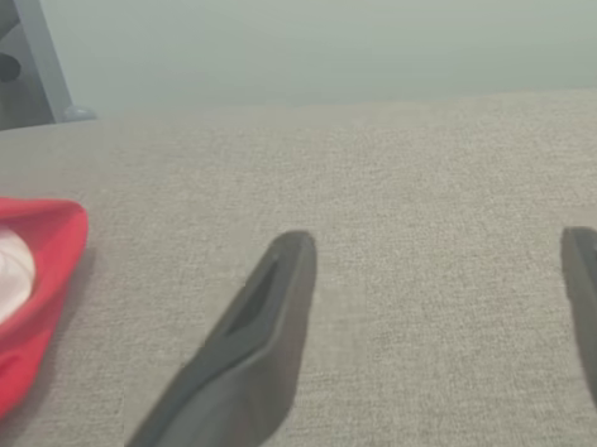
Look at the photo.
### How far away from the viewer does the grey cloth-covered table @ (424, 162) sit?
About 351 millimetres

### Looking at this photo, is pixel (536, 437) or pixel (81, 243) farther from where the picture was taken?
Pixel (81, 243)

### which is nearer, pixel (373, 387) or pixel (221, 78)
Pixel (373, 387)

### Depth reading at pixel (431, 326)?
About 241 millimetres

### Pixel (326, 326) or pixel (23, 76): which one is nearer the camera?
Pixel (326, 326)

